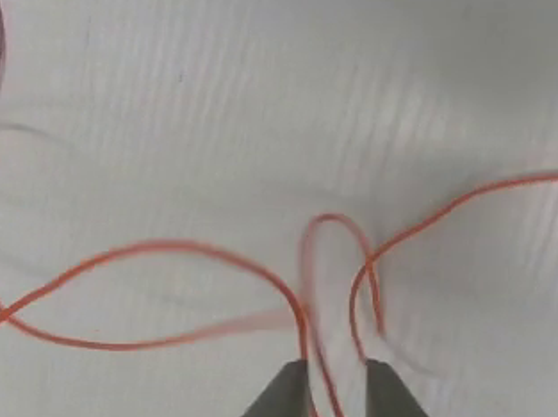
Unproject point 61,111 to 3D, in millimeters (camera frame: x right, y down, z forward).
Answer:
(-70, -31, 239)

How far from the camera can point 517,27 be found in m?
0.20

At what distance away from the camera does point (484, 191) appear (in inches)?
8.04

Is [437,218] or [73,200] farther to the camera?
[73,200]

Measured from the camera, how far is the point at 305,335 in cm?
22.5

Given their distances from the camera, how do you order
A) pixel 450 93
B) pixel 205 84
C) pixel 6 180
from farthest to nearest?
1. pixel 6 180
2. pixel 205 84
3. pixel 450 93

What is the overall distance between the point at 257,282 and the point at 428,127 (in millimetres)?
73

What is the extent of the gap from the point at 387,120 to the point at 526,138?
0.04m

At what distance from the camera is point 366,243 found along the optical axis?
21.6 cm

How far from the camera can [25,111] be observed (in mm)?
243

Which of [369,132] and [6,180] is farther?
[6,180]

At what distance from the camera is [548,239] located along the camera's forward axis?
200mm

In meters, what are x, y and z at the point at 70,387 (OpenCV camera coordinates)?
(-0.075, 0.065, 0.252)

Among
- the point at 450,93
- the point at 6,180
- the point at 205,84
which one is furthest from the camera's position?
the point at 6,180

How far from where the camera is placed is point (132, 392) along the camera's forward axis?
246 mm

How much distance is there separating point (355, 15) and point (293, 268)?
0.08 m

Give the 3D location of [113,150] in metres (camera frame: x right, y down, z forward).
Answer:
(-0.053, -0.018, 0.236)

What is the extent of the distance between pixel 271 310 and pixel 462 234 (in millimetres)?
66

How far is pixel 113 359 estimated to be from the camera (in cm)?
24.6

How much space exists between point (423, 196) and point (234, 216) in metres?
0.06

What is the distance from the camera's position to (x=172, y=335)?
238 millimetres

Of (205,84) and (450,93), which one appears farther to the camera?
(205,84)

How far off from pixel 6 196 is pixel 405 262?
139 millimetres
